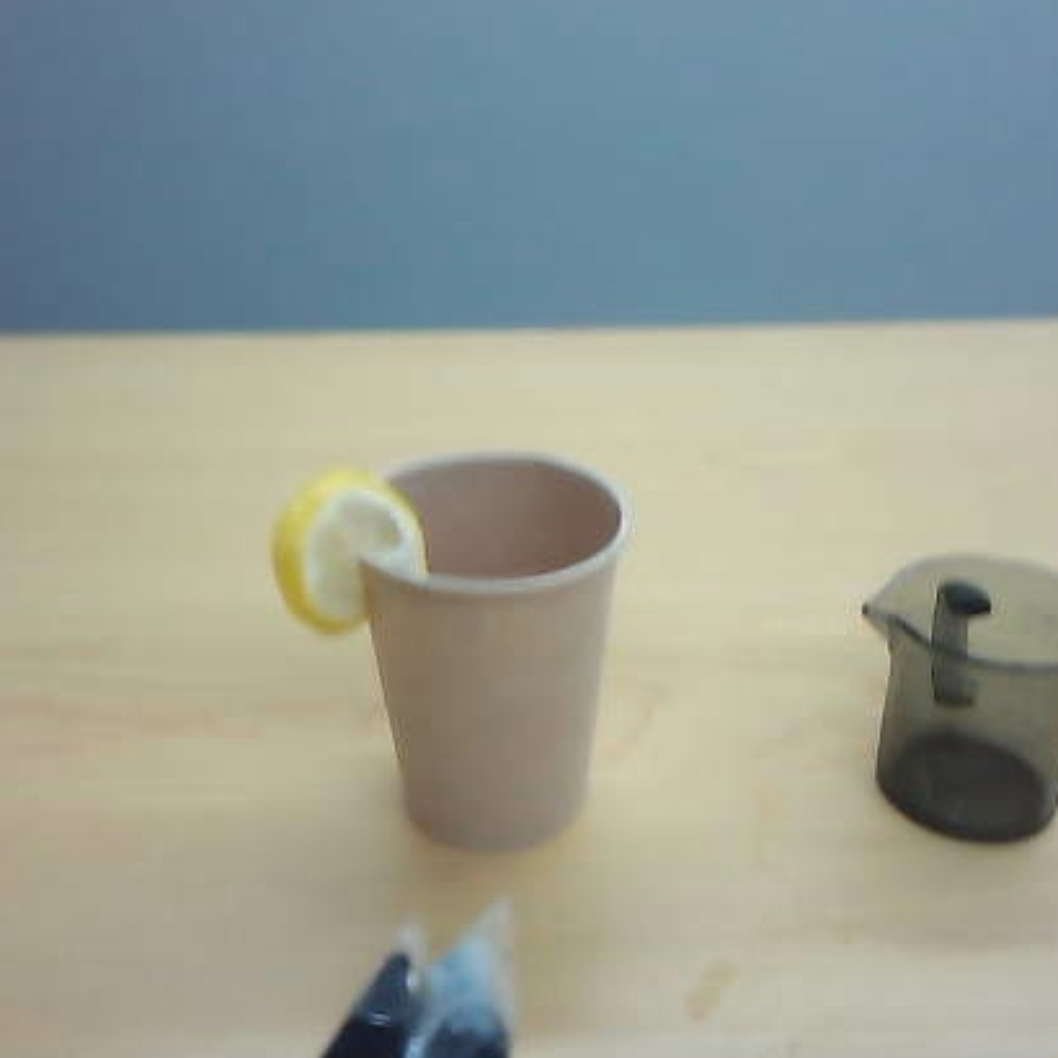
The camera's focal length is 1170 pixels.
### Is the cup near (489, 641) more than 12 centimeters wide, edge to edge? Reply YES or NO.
NO

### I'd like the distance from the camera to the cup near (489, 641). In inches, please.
10.9 inches

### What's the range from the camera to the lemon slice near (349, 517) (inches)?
11.2 inches

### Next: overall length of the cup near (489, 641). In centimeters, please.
10.8 centimeters

